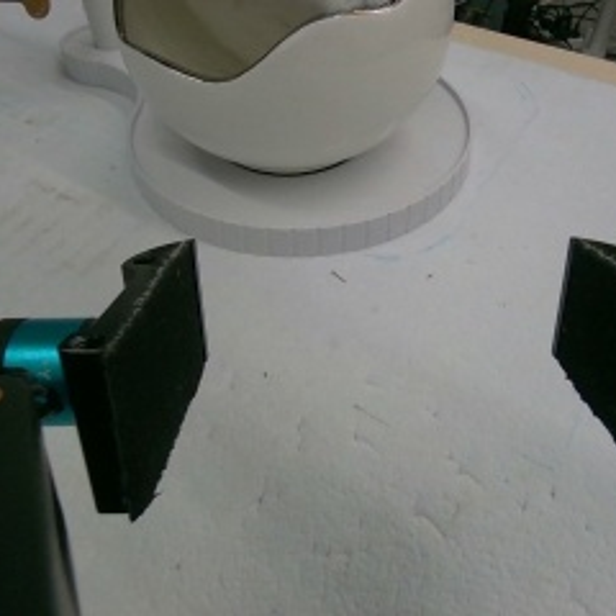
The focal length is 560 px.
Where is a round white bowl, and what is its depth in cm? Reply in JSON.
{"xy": [288, 111], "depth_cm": 19.4}
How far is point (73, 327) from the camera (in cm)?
8.4
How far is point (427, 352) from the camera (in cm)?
20.0
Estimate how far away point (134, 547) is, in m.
0.156
